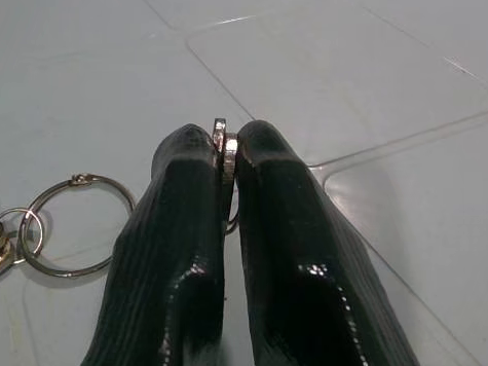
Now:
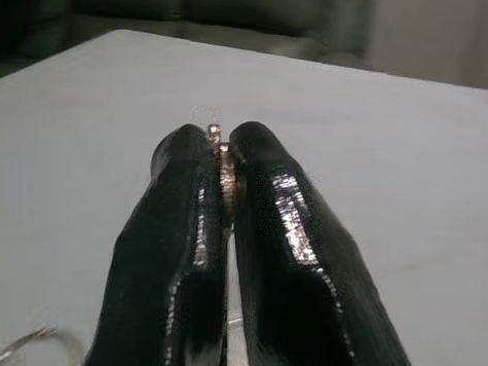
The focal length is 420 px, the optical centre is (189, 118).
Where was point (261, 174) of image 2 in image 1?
on the gripper
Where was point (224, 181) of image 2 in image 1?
moved
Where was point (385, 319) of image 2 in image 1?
on the gripper
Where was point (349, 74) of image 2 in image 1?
out of view
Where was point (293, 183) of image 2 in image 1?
on the gripper
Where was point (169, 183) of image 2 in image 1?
on the gripper
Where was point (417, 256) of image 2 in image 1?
out of view
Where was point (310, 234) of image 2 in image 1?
on the gripper
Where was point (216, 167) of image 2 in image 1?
on the gripper
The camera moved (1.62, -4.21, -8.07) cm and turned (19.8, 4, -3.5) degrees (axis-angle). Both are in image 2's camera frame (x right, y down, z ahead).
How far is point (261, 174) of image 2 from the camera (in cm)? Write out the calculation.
Same point in image 1: it moves with the camera, so can't triangulate
Depth ≈ 7.4 cm
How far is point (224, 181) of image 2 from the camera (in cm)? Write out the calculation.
Same point in image 1: it moved, so can't triangulate
Depth ≈ 8.5 cm
